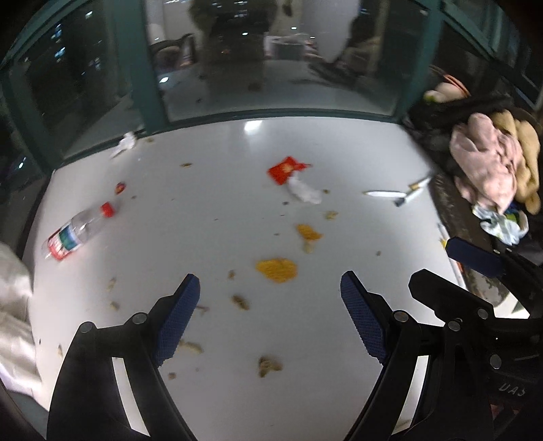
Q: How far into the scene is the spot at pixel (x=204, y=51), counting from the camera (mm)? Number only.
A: 355
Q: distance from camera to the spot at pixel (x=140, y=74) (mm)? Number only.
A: 341
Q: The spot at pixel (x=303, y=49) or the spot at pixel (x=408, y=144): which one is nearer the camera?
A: spot at pixel (x=303, y=49)
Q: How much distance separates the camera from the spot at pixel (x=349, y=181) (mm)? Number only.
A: 421
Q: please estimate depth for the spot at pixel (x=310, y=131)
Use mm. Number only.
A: 517
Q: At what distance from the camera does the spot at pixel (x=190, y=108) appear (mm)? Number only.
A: 489
